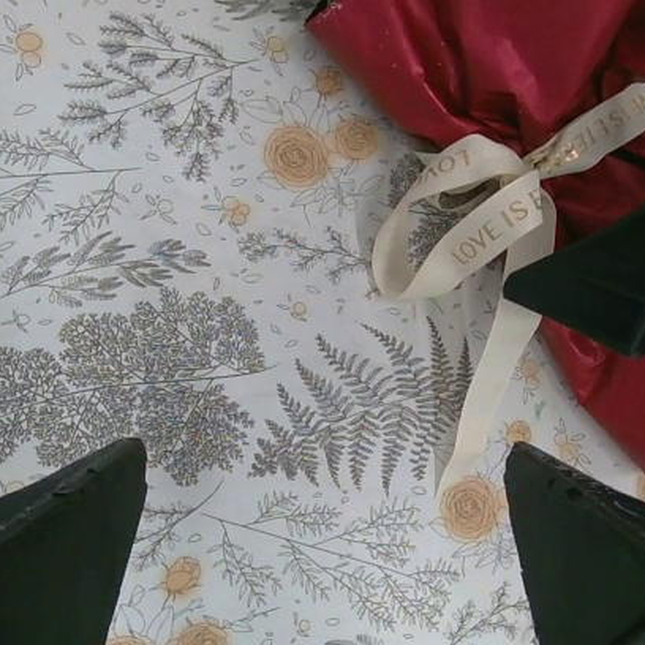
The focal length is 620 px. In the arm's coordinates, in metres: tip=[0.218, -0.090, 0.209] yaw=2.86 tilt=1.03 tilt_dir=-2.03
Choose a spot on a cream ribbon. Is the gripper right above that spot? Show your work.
Cream ribbon: pixel (514, 220)
Spot straight below the gripper: (222, 454)
Gap right in the picture: about 0.126 m
Gap up in the picture: about 0.116 m
Picture right, in the arm's axes = (cos(yaw), sin(yaw)) = (cos(2.86), sin(2.86)) = (-0.961, 0.278)
Picture up, in the arm's axes = (-sin(yaw), cos(yaw)) = (-0.278, -0.961)
Move = gap right * picture right + gap up * picture up = 0.126 * (-0.961, 0.278) + 0.116 * (-0.278, -0.961) = (-0.153, -0.076) m
New position = tip + move = (0.218, -0.090) + (-0.153, -0.076) = (0.065, -0.166) m
Distance to move = sqrt((-0.153)^2 + (-0.076)^2) = 0.171 m
Lined up (within 0.02 m)? 0.171 >= 0.02, so no
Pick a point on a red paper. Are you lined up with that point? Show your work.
Red paper: pixel (505, 65)
Spot straight below the gripper: (222, 454)
Gap right in the picture: about 0.119 m
Gap up in the picture: about 0.193 m
Picture right, in the arm's axes = (cos(yaw), sin(yaw)) = (cos(2.86), sin(2.86)) = (-0.961, 0.278)
Picture up, in the arm's axes = (-sin(yaw), cos(yaw)) = (-0.278, -0.961)
Move = gap right * picture right + gap up * picture up = 0.119 * (-0.961, 0.278) + 0.193 * (-0.278, -0.961) = (-0.168, -0.152) m
New position = tip + move = (0.218, -0.090) + (-0.168, -0.152) = (0.050, -0.242) m
Distance to move = sqrt((-0.168)^2 + (-0.152)^2) = 0.227 m
Lined up (within 0.02 m)? 0.227 >= 0.02, so no
